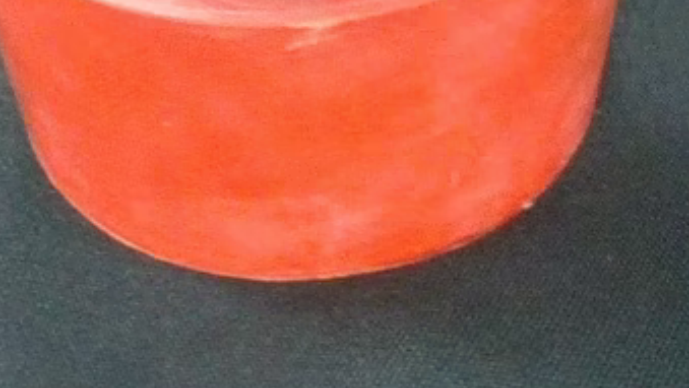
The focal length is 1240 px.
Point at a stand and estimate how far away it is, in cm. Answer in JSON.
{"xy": [305, 84], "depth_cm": 14.4}
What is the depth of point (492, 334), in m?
0.167
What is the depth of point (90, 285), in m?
0.176
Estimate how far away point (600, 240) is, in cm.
17.5
